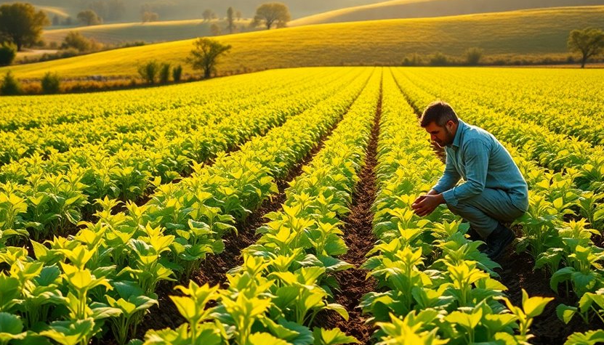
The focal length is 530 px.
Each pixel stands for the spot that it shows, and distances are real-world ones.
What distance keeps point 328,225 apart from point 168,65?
54882 mm

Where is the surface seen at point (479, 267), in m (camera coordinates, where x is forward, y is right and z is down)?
(5.81, 1.92, 1.03)

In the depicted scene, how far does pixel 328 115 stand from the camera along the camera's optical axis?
21261 mm

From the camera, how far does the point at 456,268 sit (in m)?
4.55

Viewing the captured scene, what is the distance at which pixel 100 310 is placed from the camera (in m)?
4.11

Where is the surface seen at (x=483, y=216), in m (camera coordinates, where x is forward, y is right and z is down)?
(7.38, 2.50, 0.60)

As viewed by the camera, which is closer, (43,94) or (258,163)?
(258,163)

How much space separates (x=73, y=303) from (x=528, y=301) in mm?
3443

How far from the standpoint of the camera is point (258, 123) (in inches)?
771

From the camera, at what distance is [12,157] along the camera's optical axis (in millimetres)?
13744

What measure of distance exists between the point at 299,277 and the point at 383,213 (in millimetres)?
3422

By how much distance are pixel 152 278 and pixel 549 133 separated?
43.6ft

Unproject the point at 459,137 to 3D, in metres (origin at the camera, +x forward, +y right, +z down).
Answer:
(7.13, 2.10, -0.47)

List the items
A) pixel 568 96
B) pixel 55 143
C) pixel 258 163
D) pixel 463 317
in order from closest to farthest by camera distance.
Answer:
pixel 463 317 < pixel 258 163 < pixel 55 143 < pixel 568 96

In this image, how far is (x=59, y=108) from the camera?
2687cm

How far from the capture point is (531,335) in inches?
147

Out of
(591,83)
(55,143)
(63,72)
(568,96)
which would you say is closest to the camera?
(55,143)

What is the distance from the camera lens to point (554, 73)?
57.1m

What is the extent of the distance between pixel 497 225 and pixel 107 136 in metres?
13.4

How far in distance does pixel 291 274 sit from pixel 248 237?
4.40 m

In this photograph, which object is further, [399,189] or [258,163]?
[258,163]

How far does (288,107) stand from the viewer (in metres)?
24.0

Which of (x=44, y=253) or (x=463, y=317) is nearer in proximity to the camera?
(x=463, y=317)
